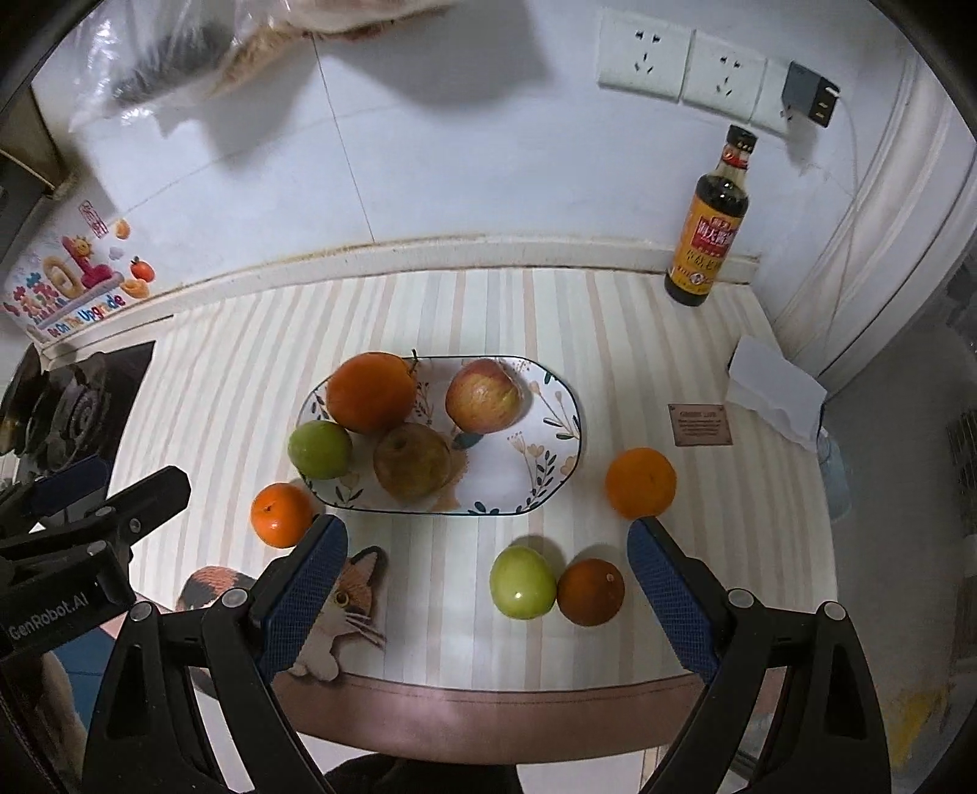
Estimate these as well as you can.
<question>Determine the physical width of the red apple at pixel <483, 400>. (Unit: cm)</question>
<answer>Approximately 6.1 cm</answer>
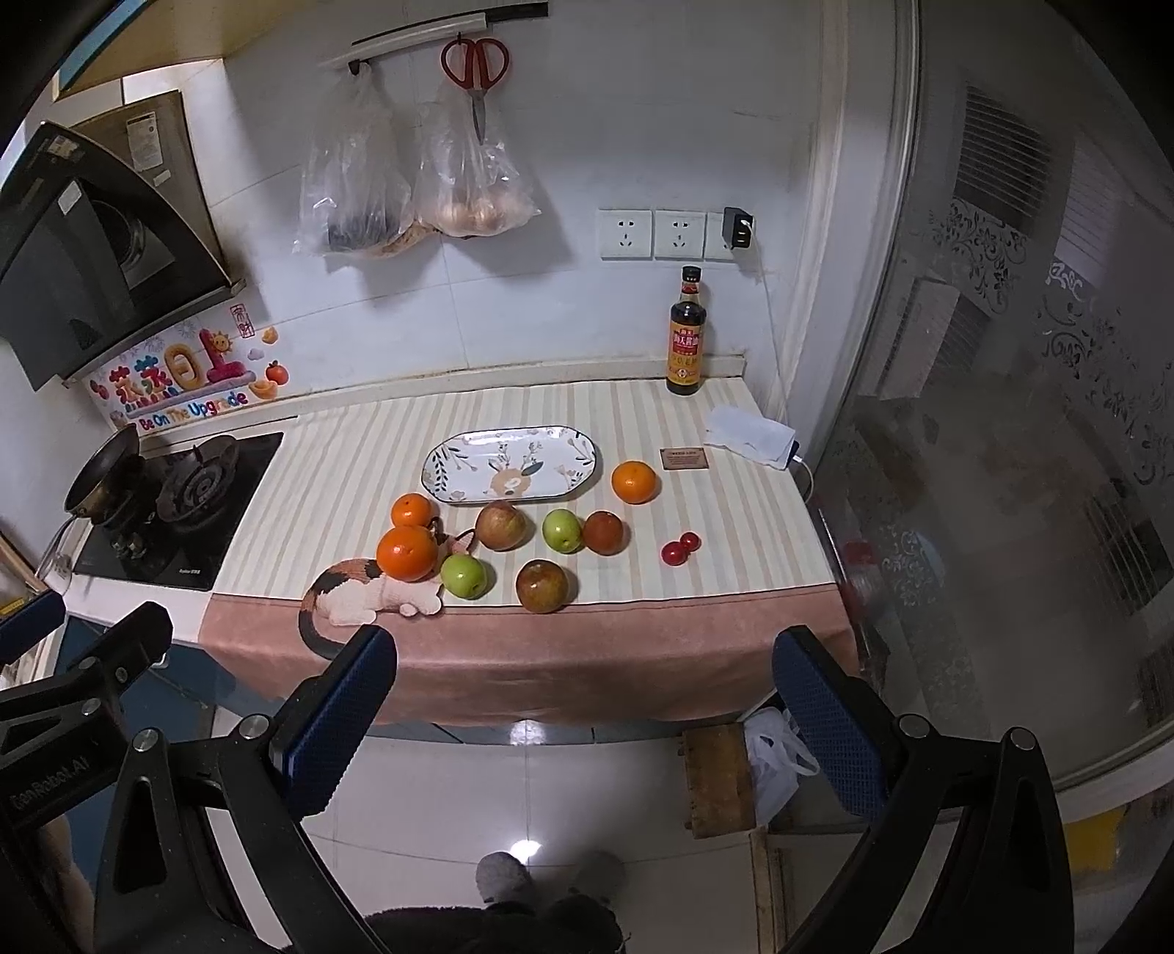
<question>Determine the physical width of the dark red apple at pixel <503, 525>. (Unit: cm)</question>
<answer>Approximately 6.7 cm</answer>
